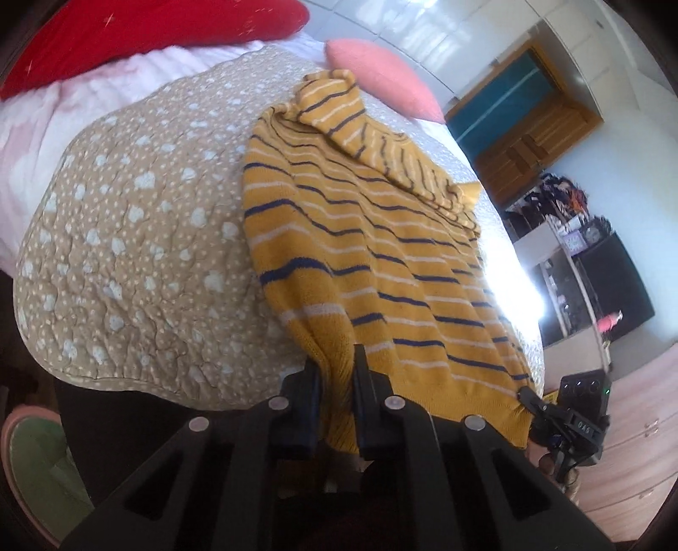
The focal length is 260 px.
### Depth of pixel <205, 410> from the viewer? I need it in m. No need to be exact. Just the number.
0.18

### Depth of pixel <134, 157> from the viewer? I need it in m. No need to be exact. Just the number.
0.14

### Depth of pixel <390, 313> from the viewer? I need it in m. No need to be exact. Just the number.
0.19

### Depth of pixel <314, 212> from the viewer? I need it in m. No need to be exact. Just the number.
0.19

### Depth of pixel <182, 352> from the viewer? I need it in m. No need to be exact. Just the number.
0.18

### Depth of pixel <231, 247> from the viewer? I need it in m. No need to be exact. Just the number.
0.17

